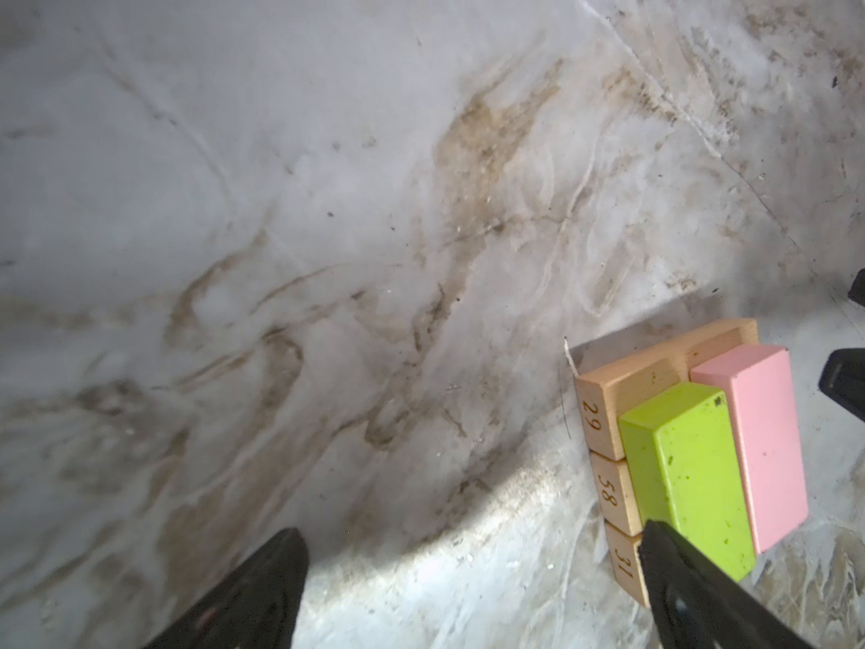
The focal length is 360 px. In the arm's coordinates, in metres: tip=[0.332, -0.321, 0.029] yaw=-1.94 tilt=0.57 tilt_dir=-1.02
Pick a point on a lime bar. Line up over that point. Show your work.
Lime bar: at (691, 477)
Spot straight below the gripper: (446, 516)
Error right in the image: about 0.066 m
Error up in the image: about 0.013 m
Image right, in the arm's axes = (cos(yaw), sin(yaw)) = (cos(-1.94), sin(-1.94)) = (-0.361, -0.933)
Image up, in the arm's axes = (-sin(yaw), cos(yaw)) = (0.933, -0.361)
Move = error right * image right + error up * image up = 0.066 * (-0.361, -0.933) + 0.013 * (0.933, -0.361) = (-0.012, -0.066) m
Target = tip + move = (0.332, -0.321) + (-0.012, -0.066) = (0.320, -0.387) m
Length of the move = sqrt((-0.012)^2 + (-0.066)^2) = 0.067 m
Already lined up (within 0.02 m)? 0.067 >= 0.02, so no
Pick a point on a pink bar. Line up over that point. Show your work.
Pink bar: at (759, 439)
Spot straight below the gripper: (446, 516)
Error right in the image: about 0.096 m
Error up in the image: about 0.021 m
Image right, in the arm's axes = (cos(yaw), sin(yaw)) = (cos(-1.94), sin(-1.94)) = (-0.361, -0.933)
Image up, in the arm's axes = (-sin(yaw), cos(yaw)) = (0.933, -0.361)
Move = error right * image right + error up * image up = 0.096 * (-0.361, -0.933) + 0.021 * (0.933, -0.361) = (-0.015, -0.097) m
Target = tip + move = (0.332, -0.321) + (-0.015, -0.097) = (0.317, -0.418) m
Length of the move = sqrt((-0.015)^2 + (-0.097)^2) = 0.098 m
Already lined up (within 0.02 m)? 0.098 >= 0.02, so no
